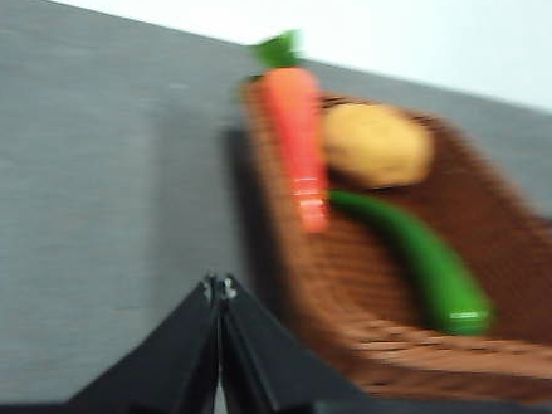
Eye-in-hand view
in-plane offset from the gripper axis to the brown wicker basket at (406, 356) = 7.5 centimeters right and 7.8 centimeters down
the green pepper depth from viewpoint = 31.2 centimeters
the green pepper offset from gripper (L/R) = 12.8 centimeters right
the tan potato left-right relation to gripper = Right
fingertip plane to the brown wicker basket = 8.7 centimeters
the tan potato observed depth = 42.8 centimeters
